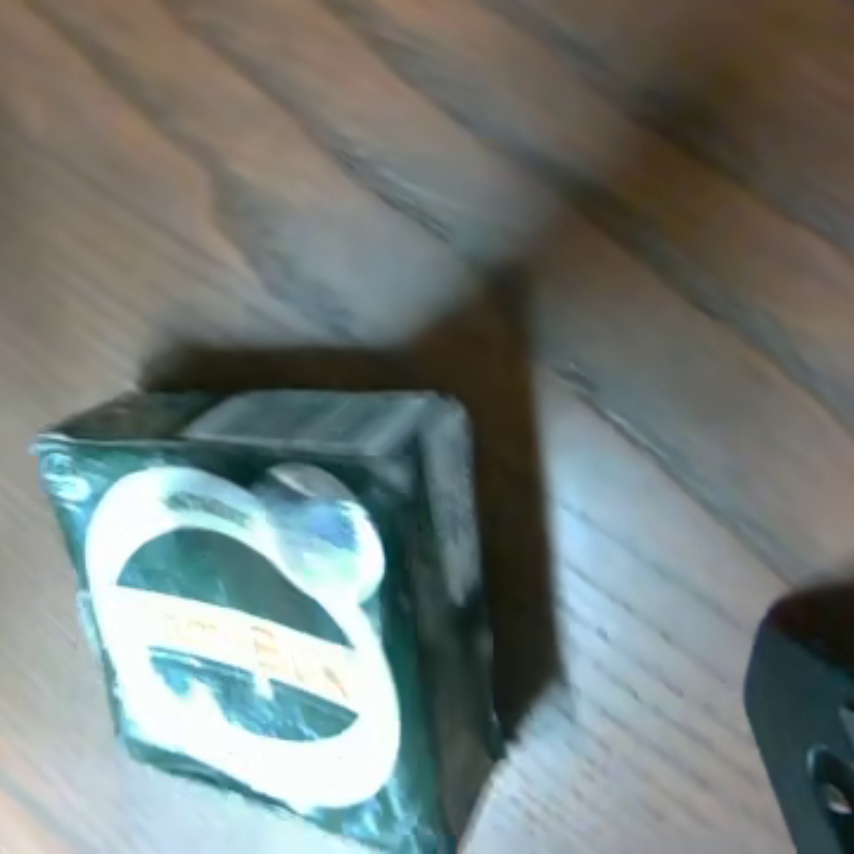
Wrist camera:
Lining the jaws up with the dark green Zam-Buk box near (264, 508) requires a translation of 8 millimetres to the left and 23 millimetres up.
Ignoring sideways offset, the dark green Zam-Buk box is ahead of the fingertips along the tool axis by 9 millimetres.
